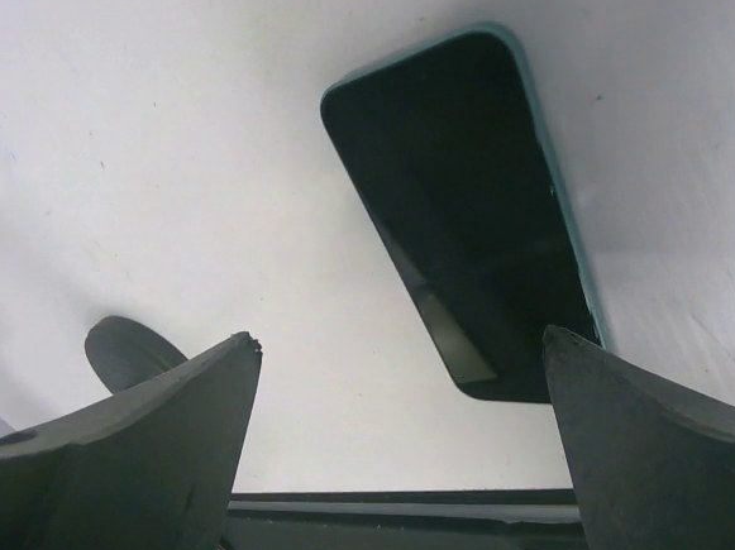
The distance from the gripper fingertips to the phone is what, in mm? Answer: 49 mm
